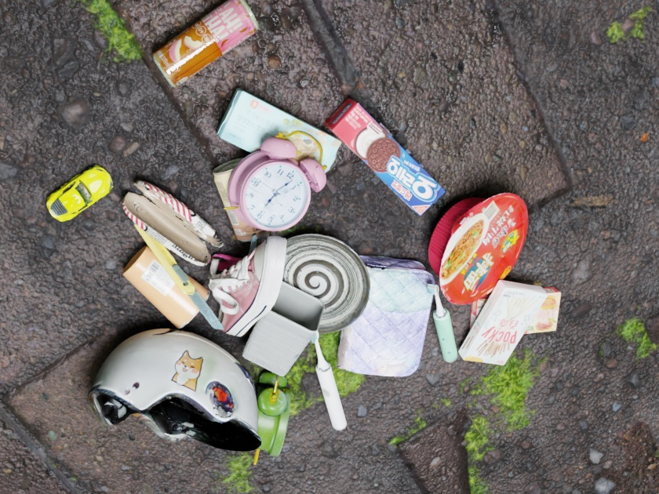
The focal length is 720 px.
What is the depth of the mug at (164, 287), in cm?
111.1
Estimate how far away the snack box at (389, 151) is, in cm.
110.0
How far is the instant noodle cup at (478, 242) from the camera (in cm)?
114.2
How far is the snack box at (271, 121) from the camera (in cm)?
106.6
